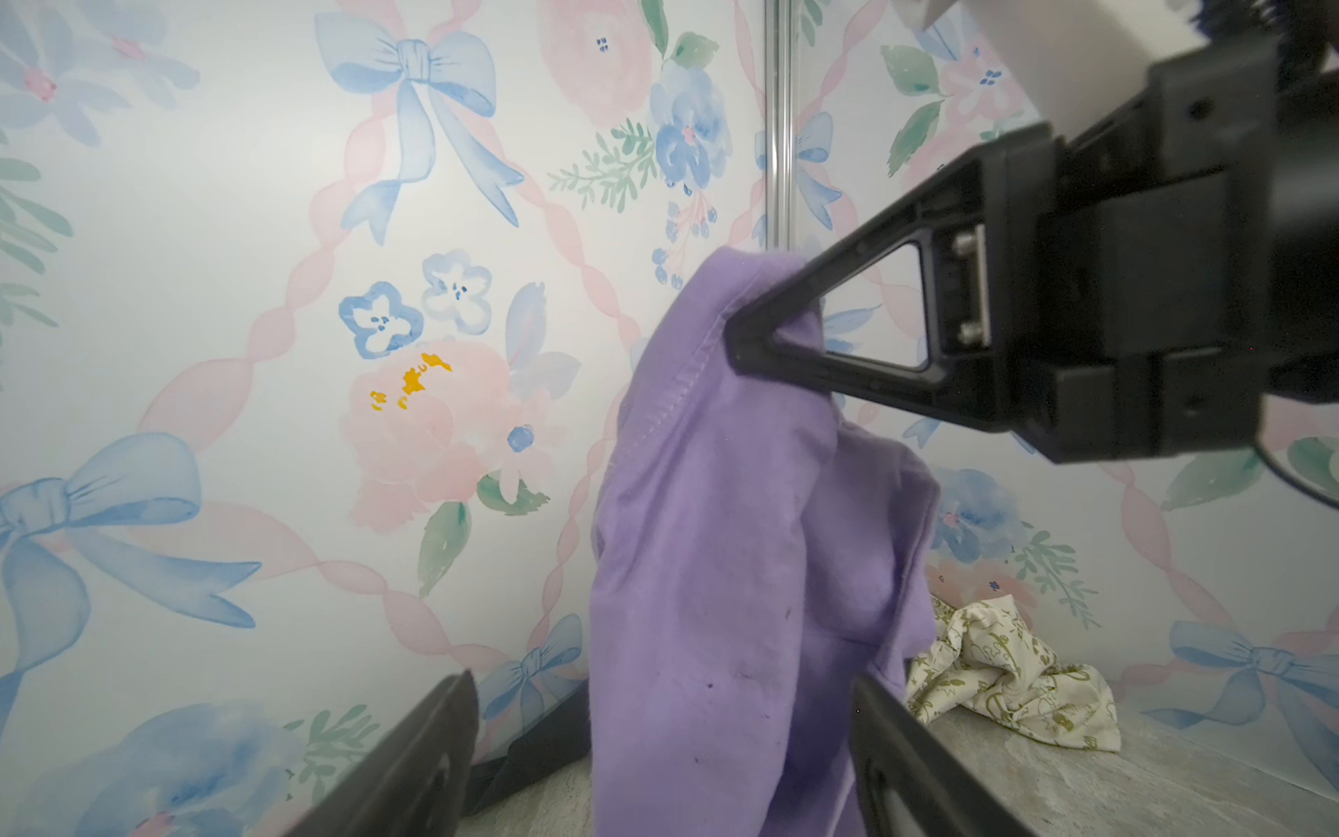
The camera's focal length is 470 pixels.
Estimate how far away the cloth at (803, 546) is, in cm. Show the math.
Real size ≈ 10.7 cm
Edges: (593, 541), (926, 550)
Apparent size = √((926 - 593)² + (550 - 541)²) = 333 px
Depth = focal length × real size / apparent size = 470 × 10.7 / 333 = 15.1 cm
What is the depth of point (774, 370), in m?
0.153
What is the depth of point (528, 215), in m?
0.487
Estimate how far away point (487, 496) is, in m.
0.494
